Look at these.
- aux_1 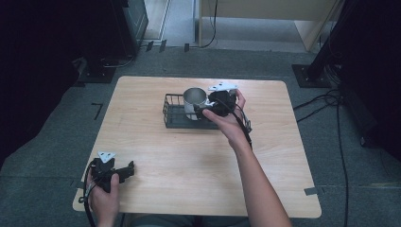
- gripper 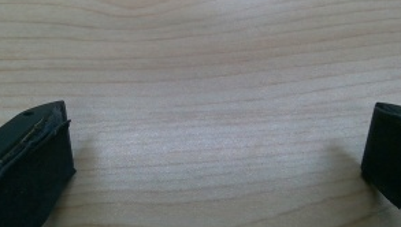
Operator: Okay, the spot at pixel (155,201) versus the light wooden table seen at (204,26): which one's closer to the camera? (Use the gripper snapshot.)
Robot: the spot at pixel (155,201)
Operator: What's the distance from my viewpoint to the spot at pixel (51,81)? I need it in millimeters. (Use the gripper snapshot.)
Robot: 108 millimeters
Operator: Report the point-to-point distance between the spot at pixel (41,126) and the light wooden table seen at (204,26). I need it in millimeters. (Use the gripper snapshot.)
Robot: 74 millimeters
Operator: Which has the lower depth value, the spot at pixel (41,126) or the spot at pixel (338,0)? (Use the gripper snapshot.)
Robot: the spot at pixel (41,126)
